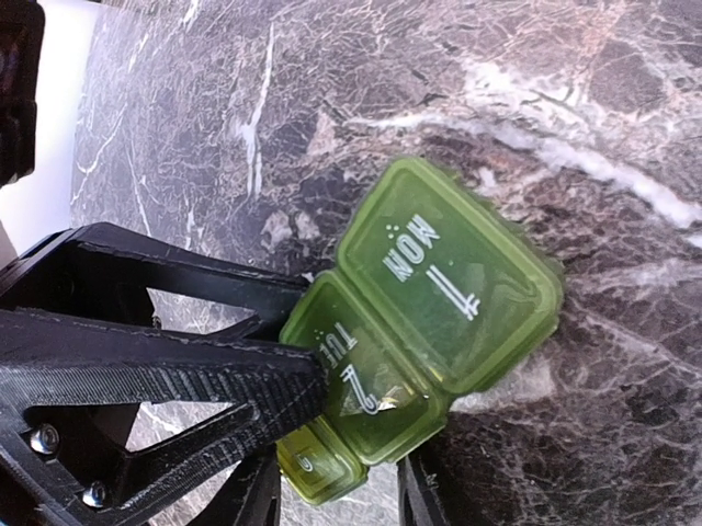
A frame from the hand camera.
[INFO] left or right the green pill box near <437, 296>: right
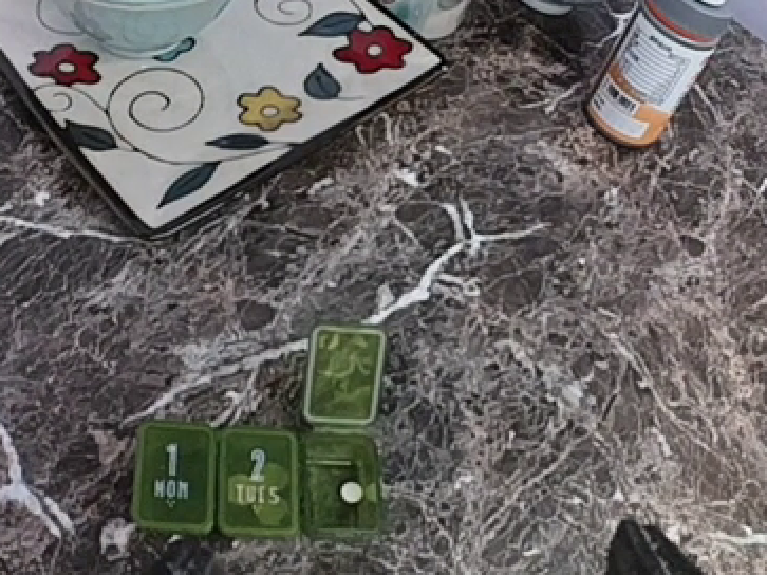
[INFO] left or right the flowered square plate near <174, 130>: left
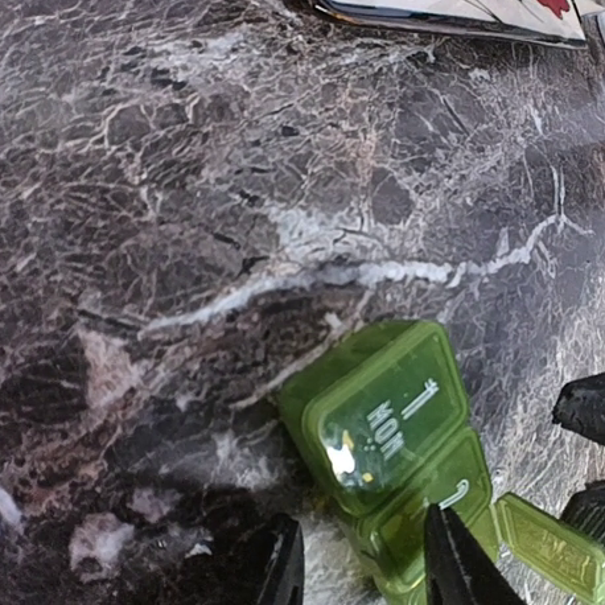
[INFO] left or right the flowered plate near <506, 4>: right
